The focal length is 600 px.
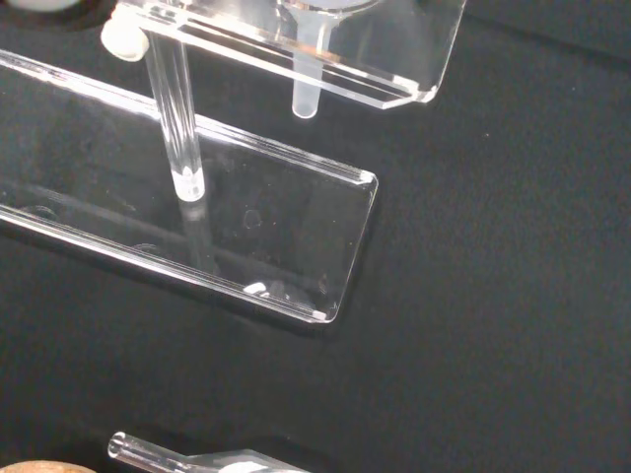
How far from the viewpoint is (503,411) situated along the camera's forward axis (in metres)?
0.315

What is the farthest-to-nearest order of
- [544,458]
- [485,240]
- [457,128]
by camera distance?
[457,128]
[485,240]
[544,458]

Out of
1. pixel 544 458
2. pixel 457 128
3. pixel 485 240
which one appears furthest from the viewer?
pixel 457 128

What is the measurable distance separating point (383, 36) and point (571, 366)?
0.239 metres

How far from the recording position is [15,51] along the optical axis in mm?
369

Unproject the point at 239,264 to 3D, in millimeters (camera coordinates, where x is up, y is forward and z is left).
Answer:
(-15, 328, 43)

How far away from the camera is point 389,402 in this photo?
12.18 inches

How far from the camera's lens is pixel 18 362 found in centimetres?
29.6

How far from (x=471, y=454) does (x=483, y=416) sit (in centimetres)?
2.0

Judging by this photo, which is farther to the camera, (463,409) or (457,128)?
(457,128)

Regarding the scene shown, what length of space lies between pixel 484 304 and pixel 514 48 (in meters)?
0.192

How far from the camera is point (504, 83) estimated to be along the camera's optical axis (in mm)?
405

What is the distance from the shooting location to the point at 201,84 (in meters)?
0.377

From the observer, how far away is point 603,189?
0.379 m

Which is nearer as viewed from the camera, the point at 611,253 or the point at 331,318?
the point at 331,318

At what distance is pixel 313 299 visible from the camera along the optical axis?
0.326m

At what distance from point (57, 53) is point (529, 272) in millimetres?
312

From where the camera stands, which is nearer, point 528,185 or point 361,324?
point 361,324

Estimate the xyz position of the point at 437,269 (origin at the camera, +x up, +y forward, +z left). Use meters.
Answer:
(-0.018, 0.343, -0.068)

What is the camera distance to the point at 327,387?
1.013 ft

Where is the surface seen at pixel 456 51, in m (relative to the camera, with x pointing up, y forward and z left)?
(0.127, 0.412, -0.094)

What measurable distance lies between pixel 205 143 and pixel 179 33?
0.192 metres

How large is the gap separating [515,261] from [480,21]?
18.2 centimetres
